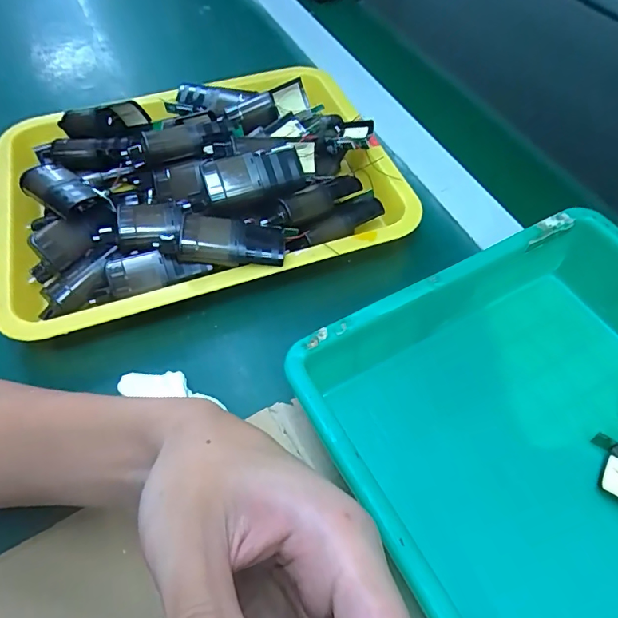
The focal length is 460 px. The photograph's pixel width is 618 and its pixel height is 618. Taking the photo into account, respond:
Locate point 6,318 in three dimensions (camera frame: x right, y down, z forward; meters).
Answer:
(-0.206, 0.006, 0.316)

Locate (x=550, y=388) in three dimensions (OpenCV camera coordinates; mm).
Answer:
(164, 54, 315)

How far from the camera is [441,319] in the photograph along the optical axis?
0.33 metres

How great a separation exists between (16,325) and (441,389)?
0.963ft

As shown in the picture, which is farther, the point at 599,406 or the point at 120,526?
the point at 599,406

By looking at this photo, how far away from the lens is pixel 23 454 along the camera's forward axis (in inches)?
8.92

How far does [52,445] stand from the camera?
22.0 cm

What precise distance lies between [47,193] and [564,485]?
0.42 meters

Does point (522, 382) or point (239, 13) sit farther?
point (239, 13)

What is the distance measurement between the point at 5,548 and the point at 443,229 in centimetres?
38.2

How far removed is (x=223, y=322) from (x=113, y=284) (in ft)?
0.28

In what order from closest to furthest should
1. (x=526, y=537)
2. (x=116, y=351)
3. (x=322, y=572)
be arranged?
(x=322, y=572) < (x=526, y=537) < (x=116, y=351)

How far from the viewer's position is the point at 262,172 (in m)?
0.36

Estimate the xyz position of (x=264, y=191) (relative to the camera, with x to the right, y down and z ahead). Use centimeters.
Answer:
(-3.4, -9.0, 35.5)

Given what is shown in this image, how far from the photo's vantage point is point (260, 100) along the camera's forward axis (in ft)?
1.36

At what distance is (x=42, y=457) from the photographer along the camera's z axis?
22.2cm

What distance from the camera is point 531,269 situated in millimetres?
344

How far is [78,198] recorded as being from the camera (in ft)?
1.16

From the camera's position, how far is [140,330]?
353 mm

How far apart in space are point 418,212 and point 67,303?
0.28 meters

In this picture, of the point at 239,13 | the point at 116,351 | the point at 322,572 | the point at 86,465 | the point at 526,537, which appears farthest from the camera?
the point at 239,13

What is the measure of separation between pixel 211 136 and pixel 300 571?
33.1 cm

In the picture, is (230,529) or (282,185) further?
(282,185)
